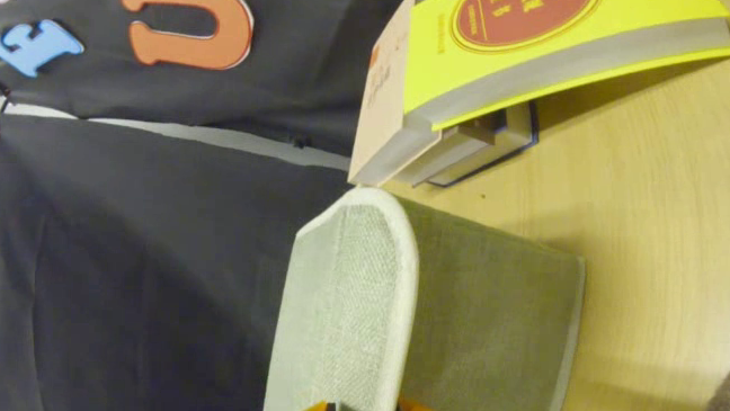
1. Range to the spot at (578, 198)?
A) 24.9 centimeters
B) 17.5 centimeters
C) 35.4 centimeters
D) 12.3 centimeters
A
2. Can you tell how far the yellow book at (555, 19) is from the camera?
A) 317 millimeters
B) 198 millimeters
B
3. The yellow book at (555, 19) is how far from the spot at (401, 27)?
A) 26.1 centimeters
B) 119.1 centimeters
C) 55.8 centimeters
A
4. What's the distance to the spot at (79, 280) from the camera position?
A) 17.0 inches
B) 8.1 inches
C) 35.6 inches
C
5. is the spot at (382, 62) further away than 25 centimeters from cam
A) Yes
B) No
A
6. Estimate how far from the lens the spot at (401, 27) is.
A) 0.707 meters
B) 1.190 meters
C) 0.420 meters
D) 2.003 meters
C
